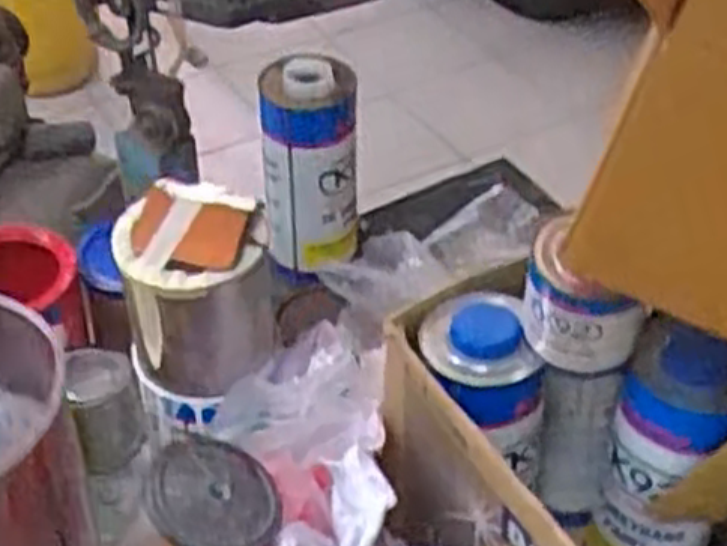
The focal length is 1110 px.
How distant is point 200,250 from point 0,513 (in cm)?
43.2

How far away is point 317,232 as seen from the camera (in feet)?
3.358

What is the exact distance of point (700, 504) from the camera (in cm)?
70.3

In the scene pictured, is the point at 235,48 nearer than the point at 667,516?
No

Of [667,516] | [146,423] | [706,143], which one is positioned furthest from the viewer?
[146,423]

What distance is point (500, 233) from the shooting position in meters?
1.082

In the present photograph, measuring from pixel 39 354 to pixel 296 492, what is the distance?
1.345ft

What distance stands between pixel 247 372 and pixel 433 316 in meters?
0.140

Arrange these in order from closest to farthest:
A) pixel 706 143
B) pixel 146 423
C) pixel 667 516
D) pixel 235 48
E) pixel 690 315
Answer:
pixel 706 143, pixel 690 315, pixel 667 516, pixel 146 423, pixel 235 48

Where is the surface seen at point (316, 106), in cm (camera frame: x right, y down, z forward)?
(-4.0, -14.2, 95.1)

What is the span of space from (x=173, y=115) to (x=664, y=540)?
62.1 centimetres

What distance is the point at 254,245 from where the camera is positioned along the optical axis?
0.717 m

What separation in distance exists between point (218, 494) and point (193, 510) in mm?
18

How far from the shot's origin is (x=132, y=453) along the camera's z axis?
0.888 meters

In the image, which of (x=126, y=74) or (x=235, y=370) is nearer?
(x=235, y=370)

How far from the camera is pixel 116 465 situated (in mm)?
895

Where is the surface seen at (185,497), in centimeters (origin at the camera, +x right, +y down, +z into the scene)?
(-10.6, 13.3, 66.6)

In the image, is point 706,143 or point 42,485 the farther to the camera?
point 706,143

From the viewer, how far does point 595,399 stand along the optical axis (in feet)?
2.462

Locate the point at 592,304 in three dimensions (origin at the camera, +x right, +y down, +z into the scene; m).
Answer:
(0.130, 0.018, 0.628)

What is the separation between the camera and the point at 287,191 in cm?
101.1

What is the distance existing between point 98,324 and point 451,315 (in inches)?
13.09

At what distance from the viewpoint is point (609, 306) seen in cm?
62.7
